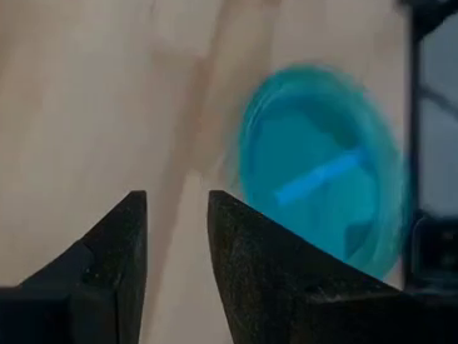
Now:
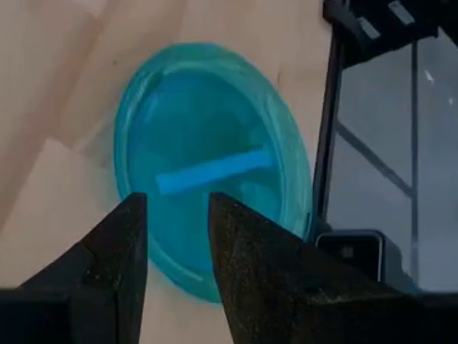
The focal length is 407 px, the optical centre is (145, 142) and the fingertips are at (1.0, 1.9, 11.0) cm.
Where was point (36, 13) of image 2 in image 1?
[159, 67]
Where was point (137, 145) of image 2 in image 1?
[256, 165]
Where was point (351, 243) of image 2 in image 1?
[450, 228]
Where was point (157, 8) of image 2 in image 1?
[251, 37]
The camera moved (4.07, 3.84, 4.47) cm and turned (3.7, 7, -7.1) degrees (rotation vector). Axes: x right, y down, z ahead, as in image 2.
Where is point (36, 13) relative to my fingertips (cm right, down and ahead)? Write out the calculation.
Same point in image 1: (159, 67)
Lens distortion: small
Without the rotation = (159, 67) rotated by (-3.7, -7, 7.1) degrees = (117, 93)
Parallax in x = 117 - 36 = 81 px
Pixels from centre = 117 - 145 = -28 px
Depth = (focal length * move right - pixels from centre * move ahead) / parallax = (407 * 4.07 - (-28) * 4.47) / 81 = (1656.49 - (-125.16)) / 81 = 1781.65 / 81 = 22.0 cm
Right of the camera = (x - centre x) * depth / focal length = (36 - 145) * 22.0 / 407 = -5.9 cm
Down from the camera = (y - centre y) * depth / focal length = (13 - 142) * 22.0 / 407 = -7.0 cm
From the fingertips = (right, down, depth) - fingertips = (-5.9, -7.0, 22.0) - (1.0, 1.9, 11.0) = (-6.9, -8.9, 11.0) cm
Between the fingers? no
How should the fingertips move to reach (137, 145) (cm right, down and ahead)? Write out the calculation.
Same point in image 1: (256, 165)
Lens distortion: small
Without the rotation = (256, 165) rotated by (-3.7, -7, 7.1) degrees = (200, 201)
Parallax in x = 200 - 137 = 63 px
Pixels from centre = 200 - 145 = 55 px
Depth = (focal length * move right - pixels from centre * move ahead) / parallax = (407 * 4.07 - 55 * 4.47) / 63 = (1656.49 - 245.85) / 63 = 1410.64 / 63 = 22.4 cm
Right of the camera = (x - centre x) * depth / focal length = (137 - 145) * 22.4 / 407 = -0.4 cm
Down from the camera = (y - centre y) * depth / focal length = (145 - 142) * 22.4 / 407 = 0.2 cm
From the fingertips = (right, down, depth) - fingertips = (-0.4, 0.2, 22.4) - (1.0, 1.9, 11.0) = (-1.4, -1.7, 11.4) cm
Between the fingers? no
